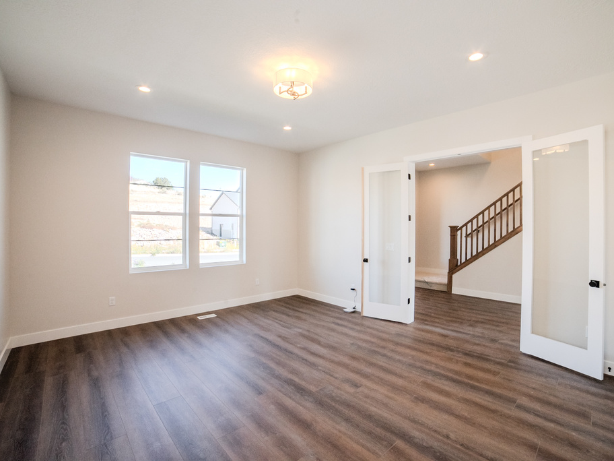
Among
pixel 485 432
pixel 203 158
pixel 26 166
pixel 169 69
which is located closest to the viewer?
pixel 485 432

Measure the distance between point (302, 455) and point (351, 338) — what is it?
6.82 feet

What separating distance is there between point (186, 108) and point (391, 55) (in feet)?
8.77

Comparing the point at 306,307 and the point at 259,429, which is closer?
the point at 259,429

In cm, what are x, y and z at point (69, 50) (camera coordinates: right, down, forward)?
(-207, -158, 273)

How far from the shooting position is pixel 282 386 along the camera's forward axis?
271 cm

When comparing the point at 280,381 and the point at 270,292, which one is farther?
the point at 270,292

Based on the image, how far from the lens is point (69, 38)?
8.40 ft

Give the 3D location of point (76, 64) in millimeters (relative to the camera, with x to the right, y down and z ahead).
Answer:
(-2189, -1581, 2970)

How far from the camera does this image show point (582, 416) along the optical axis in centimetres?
218

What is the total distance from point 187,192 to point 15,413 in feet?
10.9

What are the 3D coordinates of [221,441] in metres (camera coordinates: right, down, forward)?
(-0.56, 1.39, 2.01)

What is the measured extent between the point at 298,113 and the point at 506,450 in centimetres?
397

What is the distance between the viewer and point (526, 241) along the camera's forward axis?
3317 millimetres

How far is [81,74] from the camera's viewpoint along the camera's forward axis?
10.4 feet

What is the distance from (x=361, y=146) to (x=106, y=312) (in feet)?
15.0

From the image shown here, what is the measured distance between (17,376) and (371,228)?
14.7 feet

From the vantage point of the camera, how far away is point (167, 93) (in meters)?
3.55

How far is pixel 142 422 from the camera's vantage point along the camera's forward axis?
2235 millimetres

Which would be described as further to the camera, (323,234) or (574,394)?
(323,234)

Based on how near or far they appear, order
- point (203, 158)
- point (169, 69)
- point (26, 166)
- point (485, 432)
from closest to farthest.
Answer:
point (485, 432) < point (169, 69) < point (26, 166) < point (203, 158)

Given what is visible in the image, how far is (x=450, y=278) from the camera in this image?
6.50 metres

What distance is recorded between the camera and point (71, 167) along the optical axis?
4.04 m
